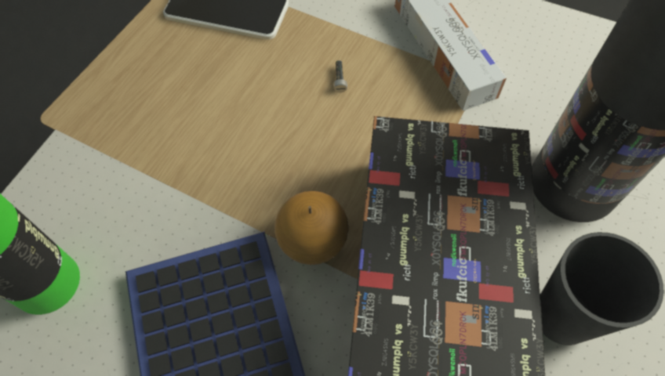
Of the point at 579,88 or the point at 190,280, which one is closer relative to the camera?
the point at 579,88

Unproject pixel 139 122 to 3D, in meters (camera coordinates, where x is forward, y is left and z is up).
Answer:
(0.598, 0.207, 0.070)

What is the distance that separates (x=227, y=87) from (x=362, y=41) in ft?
0.546

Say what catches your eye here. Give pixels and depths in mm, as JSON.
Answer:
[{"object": "cup", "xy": [601, 287], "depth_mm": 469}]

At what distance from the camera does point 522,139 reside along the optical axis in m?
0.484

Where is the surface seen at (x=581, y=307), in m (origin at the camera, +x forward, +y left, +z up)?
(0.396, -0.177, -0.085)

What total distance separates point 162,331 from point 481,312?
0.262m

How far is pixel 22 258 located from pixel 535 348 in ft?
1.266

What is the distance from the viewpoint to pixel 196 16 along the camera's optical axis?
662mm

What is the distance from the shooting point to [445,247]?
1.429 ft

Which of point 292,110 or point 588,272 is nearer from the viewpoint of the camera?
point 588,272

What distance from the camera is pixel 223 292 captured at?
0.489 meters

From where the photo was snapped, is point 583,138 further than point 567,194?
No

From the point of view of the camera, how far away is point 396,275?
42.4cm

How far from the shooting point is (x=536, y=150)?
22.78 inches

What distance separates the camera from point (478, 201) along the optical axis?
1.491 ft

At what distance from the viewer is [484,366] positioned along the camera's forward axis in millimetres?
392

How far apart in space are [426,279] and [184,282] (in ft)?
0.703
